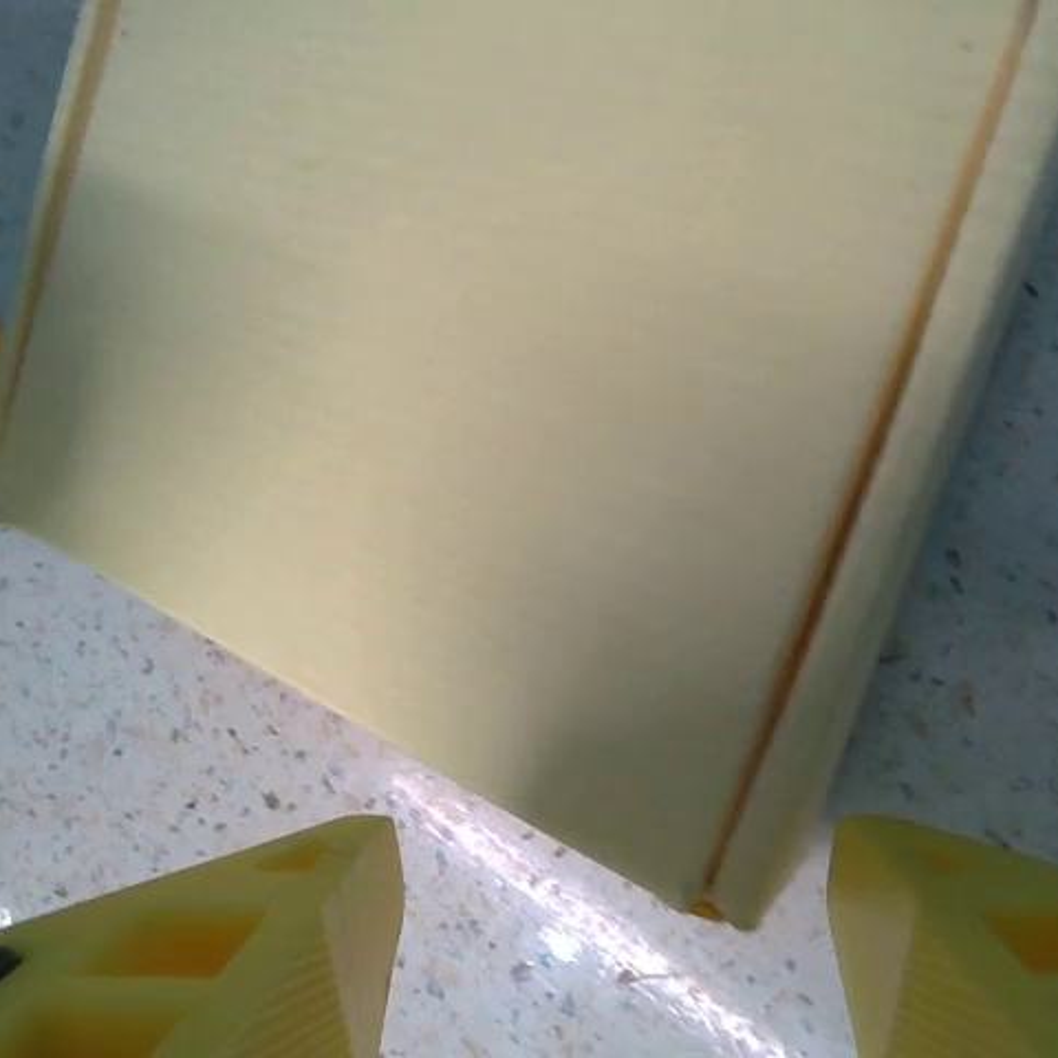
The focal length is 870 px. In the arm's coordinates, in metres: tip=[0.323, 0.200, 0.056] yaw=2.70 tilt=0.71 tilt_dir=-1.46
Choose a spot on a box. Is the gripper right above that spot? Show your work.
Box: at (505, 362)
Where the gripper would land: (635, 846)
Gap right in the image ~ -0.014 m
Gap up in the image ~ 0.058 m
Image right, in the arm's axes = (cos(yaw), sin(yaw)) = (cos(2.70), sin(2.70)) = (-0.904, 0.427)
Image up, in the arm's axes = (-sin(yaw), cos(yaw)) = (-0.427, -0.904)
Move = gap right * image right + gap up * image up = -0.014 * (-0.904, 0.427) + 0.058 * (-0.427, -0.904) = (-0.012, -0.058) m
New position = tip + move = (0.323, 0.200) + (-0.012, -0.058) = (0.311, 0.142) m
Length of the move = sqrt((-0.012)**2 + (-0.058)**2) = 0.059 m
Lined up (within 0.02 m)? 0.059 >= 0.02, so no
